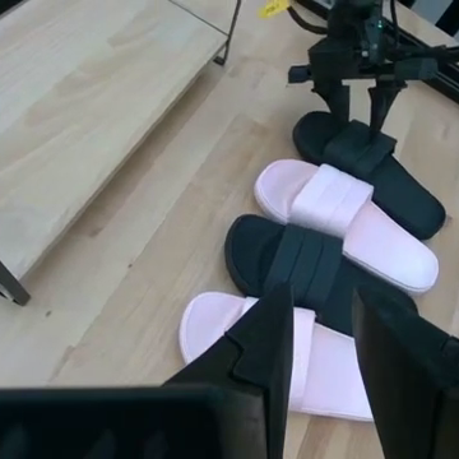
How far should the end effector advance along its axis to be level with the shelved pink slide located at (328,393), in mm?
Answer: 235 mm
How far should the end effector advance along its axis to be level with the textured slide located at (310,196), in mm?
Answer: 369 mm
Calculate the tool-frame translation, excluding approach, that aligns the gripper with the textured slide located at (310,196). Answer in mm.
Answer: 12 mm to the right, 68 mm down
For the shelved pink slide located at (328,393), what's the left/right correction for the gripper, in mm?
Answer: 27 mm to the right
